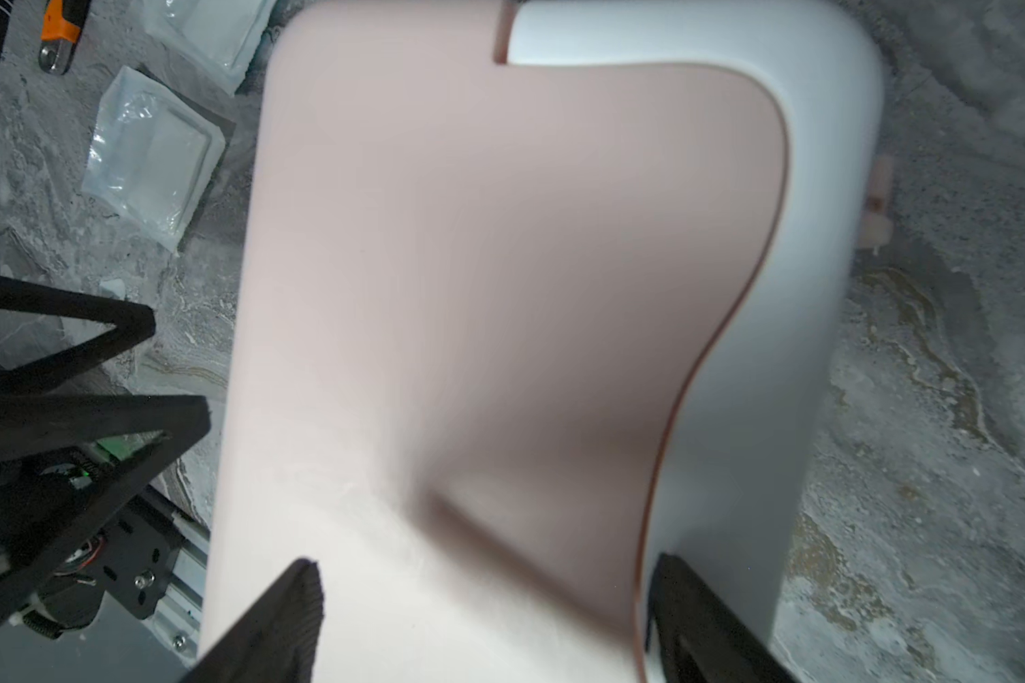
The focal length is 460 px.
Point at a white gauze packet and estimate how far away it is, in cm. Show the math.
Position in the image: (155, 146)
Edges: (118, 213), (177, 96)
Size in pixels = √((177 - 118)² + (213 - 96)²) = 131 px
Physical size ≈ 9.3 cm
Distance = focal length × physical size / size in pixels = 460 × 9.3 / 131 = 32.7 cm
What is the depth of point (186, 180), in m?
0.33
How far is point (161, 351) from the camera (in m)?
0.34
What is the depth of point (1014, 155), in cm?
20.2
